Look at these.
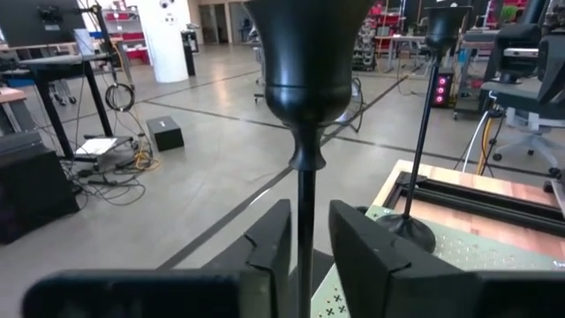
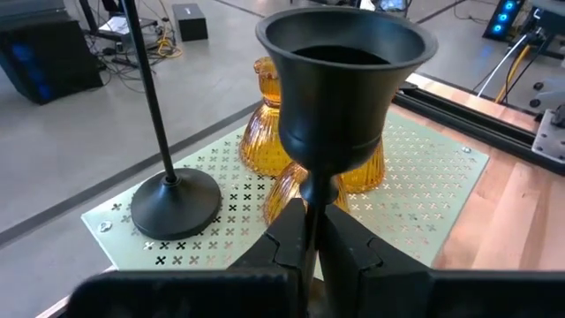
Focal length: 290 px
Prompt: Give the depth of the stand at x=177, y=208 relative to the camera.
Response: 0.21 meters.

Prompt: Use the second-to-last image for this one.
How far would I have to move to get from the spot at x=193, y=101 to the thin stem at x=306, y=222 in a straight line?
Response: 4.85 meters.

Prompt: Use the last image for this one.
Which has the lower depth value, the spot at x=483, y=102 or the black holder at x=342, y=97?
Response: The black holder at x=342, y=97.

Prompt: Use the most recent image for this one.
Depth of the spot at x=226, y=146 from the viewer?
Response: 0.29 meters.

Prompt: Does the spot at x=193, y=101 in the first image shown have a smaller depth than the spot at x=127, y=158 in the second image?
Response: No.

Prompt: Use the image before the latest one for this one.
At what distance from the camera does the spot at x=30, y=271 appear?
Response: 1.57 meters.

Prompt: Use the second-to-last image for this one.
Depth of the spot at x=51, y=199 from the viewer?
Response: 1.93 meters.

